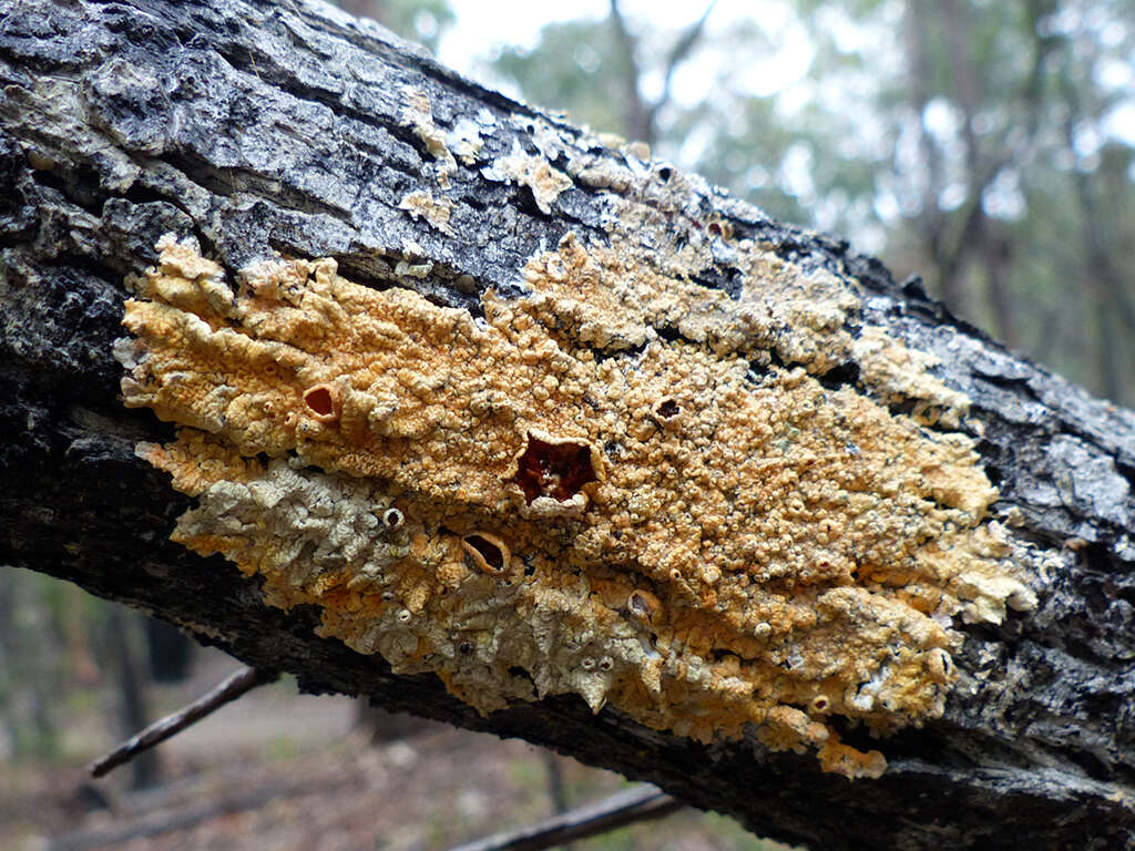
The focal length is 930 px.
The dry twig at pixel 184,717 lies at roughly 16.4 cm from the camera.
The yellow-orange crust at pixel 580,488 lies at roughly 12.6 cm from the camera.
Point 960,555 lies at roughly 14.2 cm from the camera.
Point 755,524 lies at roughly 13.4 cm from the camera.
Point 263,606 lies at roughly 12.5 cm from the camera.
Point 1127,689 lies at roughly 14.6 cm from the camera.
